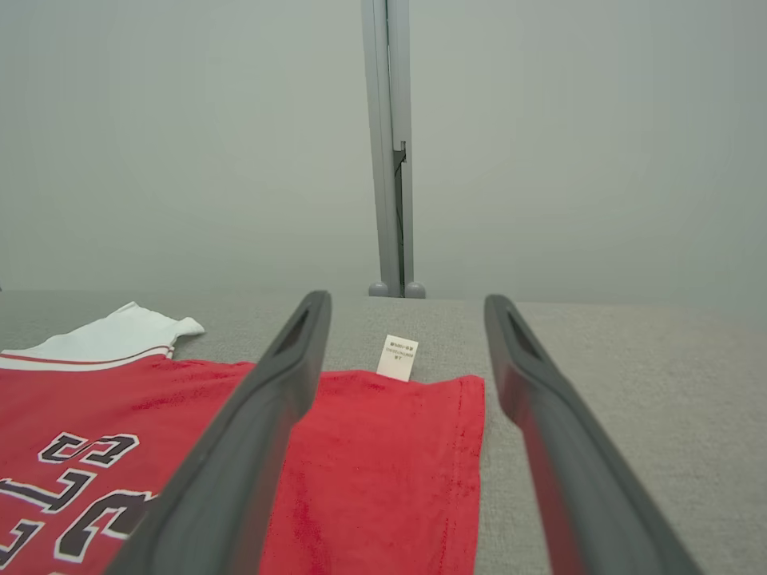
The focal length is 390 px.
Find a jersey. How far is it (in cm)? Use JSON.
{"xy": [46, 448], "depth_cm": 24.8}
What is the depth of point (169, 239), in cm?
79.4
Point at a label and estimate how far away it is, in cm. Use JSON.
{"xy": [401, 348], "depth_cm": 30.3}
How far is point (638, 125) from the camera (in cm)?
59.3
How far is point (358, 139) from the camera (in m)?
0.66
